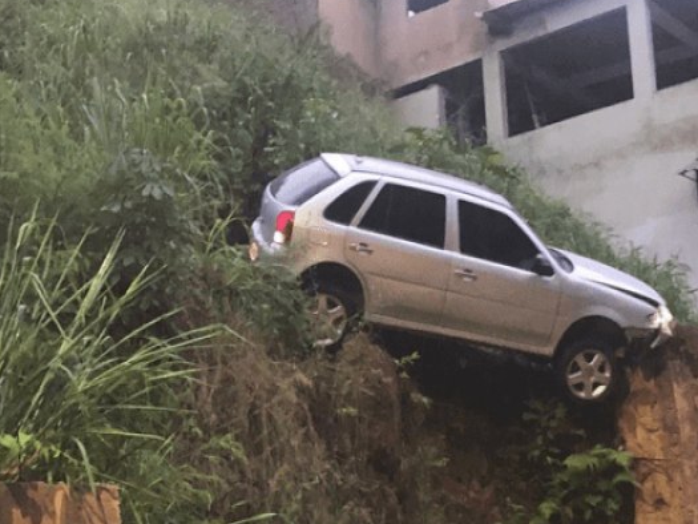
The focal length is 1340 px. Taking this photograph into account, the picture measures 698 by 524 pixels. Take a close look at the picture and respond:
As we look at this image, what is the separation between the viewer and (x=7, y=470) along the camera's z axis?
5835mm

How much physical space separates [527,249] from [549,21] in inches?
369

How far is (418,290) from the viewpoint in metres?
9.86

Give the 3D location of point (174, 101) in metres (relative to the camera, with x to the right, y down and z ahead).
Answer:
(-1.28, -1.17, 9.85)

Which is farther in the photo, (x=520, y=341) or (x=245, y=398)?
(x=520, y=341)

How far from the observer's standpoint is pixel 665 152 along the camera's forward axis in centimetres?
1689

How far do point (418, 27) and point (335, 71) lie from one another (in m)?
2.62

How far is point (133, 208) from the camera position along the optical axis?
25.8ft

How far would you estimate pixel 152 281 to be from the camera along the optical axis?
307 inches

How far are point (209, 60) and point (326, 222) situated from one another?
3.97 m

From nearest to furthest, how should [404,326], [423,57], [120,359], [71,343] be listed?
[71,343]
[120,359]
[404,326]
[423,57]

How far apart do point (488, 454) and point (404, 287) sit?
1579 millimetres

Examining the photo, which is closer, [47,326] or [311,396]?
[47,326]

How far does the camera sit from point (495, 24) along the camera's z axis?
1981 cm

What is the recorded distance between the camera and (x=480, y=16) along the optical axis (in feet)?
65.0

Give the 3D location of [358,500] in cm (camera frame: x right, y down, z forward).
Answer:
(6, 157, 883)

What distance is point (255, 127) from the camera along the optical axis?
1239cm

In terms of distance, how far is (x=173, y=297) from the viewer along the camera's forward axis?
320 inches

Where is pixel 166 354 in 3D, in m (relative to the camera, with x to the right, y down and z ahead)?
(-0.97, 0.49, 7.12)

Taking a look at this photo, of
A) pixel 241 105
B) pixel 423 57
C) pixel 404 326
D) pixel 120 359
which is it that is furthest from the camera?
pixel 423 57

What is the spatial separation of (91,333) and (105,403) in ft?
1.67

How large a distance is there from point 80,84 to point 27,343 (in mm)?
5752

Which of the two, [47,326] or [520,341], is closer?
[47,326]
